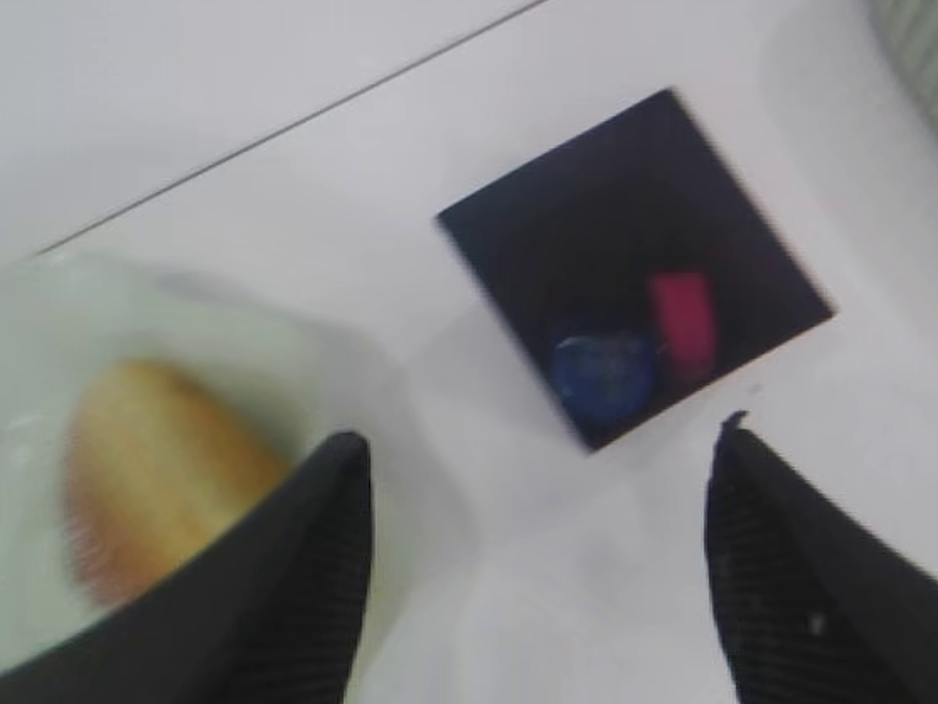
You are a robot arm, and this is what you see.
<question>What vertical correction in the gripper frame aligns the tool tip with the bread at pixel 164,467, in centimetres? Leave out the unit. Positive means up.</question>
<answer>-6.8</answer>
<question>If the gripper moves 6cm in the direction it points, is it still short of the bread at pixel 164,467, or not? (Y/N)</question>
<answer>Y</answer>
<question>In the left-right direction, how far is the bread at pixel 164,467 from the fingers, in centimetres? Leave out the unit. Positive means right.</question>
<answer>-10.8</answer>
